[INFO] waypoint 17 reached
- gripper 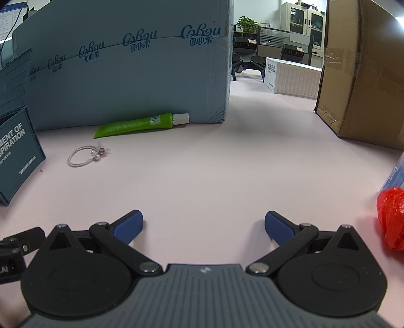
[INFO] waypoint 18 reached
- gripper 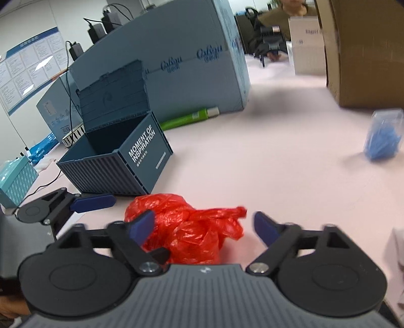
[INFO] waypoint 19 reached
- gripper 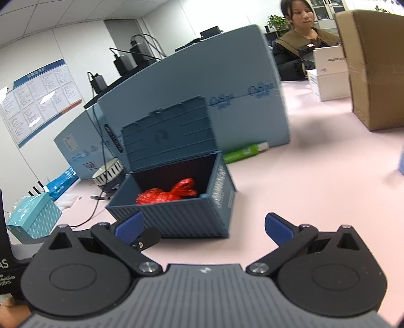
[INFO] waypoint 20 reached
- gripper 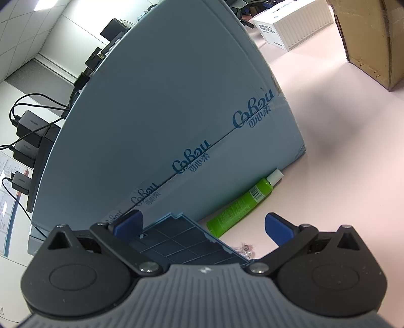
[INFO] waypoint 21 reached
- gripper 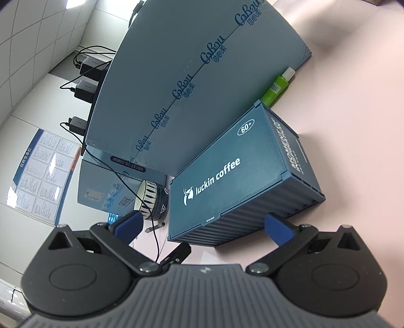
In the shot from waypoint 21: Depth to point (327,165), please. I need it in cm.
Around 20.1 cm.
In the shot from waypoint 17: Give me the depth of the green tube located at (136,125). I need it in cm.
Roughly 26.9 cm.
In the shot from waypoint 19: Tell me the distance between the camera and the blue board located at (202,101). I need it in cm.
Estimated at 30.9 cm.
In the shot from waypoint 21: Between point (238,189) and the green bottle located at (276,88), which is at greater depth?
The more distant is the green bottle located at (276,88).
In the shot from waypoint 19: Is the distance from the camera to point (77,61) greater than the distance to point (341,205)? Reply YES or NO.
YES
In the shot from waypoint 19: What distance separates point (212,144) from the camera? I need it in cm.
The depth is 31.8 cm.
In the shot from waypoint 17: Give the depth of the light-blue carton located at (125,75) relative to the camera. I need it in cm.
Around 24.7 cm.
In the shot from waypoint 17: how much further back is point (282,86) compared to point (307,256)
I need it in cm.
by 39.9 cm
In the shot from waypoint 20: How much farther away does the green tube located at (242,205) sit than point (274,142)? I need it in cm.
About 6.2 cm further away.
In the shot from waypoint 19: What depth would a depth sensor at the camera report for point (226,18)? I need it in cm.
Roughly 290.4 cm.
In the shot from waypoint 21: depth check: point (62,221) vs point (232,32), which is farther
It's point (62,221).
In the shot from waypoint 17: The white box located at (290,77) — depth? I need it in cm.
Maybe 43.5 cm.
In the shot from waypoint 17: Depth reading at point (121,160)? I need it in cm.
It's about 21.8 cm away.
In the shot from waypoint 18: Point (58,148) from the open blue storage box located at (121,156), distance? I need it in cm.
About 87.8 cm.
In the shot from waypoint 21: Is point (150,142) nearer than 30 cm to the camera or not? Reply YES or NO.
NO
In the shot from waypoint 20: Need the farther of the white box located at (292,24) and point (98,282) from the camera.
My answer is the white box located at (292,24).
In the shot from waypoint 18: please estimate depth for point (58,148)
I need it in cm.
It's about 78.5 cm away.
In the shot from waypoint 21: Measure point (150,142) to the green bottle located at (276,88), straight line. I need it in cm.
approx 29.5 cm
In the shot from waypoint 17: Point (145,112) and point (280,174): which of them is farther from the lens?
Point (145,112) sits farther back.
